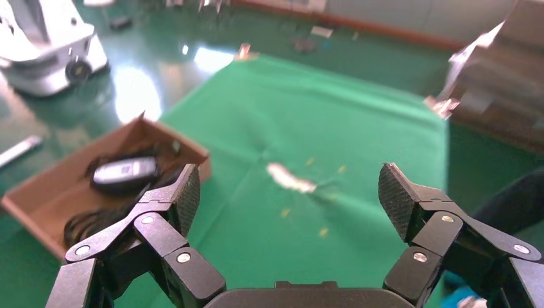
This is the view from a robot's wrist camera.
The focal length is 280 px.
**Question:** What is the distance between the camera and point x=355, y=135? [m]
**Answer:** 0.613 m

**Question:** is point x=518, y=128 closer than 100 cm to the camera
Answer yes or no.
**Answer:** no

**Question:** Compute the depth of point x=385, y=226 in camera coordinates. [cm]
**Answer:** 45.8 cm

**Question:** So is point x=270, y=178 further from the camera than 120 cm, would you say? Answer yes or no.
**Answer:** no

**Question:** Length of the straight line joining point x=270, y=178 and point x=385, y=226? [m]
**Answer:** 0.213 m

